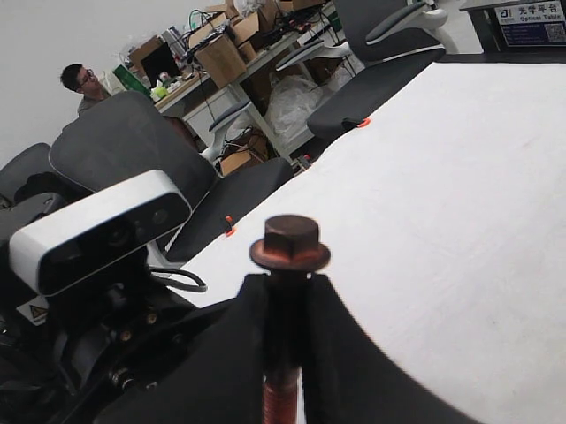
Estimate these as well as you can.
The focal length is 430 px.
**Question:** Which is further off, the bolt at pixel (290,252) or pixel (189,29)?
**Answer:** pixel (189,29)

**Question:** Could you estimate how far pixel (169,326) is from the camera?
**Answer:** about 7.4 in

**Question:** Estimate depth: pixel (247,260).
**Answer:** about 24.2 in

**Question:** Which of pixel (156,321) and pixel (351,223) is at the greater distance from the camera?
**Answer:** pixel (351,223)

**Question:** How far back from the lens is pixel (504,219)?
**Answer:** about 15.7 in

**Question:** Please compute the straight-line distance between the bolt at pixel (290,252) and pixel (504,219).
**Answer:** about 14.1 in

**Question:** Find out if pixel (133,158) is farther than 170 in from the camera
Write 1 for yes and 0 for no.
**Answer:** 0

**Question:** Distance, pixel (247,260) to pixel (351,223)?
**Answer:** about 6.7 in

